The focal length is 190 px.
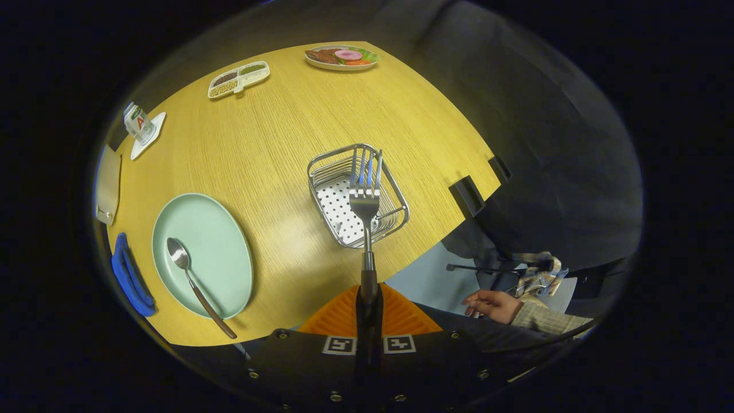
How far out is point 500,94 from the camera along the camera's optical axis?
37.5 centimetres

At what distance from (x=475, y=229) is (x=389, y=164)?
4.360ft

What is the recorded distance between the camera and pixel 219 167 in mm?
213

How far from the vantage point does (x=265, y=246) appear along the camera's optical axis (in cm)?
21.6

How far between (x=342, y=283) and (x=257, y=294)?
0.419ft

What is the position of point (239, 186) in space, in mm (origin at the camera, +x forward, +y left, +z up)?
(221, 198, 39)

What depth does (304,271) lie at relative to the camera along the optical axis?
22.3 centimetres

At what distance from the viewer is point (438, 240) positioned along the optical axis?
294 mm

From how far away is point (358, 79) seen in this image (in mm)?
345

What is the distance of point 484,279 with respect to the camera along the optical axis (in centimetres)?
119.3

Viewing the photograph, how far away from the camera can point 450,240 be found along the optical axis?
49.49 inches

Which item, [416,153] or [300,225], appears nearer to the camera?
[300,225]

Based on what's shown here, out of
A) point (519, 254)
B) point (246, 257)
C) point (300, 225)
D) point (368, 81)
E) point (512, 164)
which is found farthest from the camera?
point (519, 254)

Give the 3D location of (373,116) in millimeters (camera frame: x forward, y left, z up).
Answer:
(321, -3, 209)

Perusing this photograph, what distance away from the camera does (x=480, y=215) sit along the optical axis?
109.1cm

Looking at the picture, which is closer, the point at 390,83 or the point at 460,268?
the point at 390,83

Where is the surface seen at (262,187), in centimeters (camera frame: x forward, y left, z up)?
(23.3, 15.9, 3.6)

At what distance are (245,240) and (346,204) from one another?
0.150 meters

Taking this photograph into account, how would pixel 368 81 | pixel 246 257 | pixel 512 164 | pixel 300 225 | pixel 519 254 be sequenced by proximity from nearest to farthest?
pixel 246 257 < pixel 300 225 < pixel 368 81 < pixel 512 164 < pixel 519 254

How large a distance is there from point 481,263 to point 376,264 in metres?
1.484

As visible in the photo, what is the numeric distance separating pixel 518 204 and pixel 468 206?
2.375 feet

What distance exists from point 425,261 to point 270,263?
1150mm
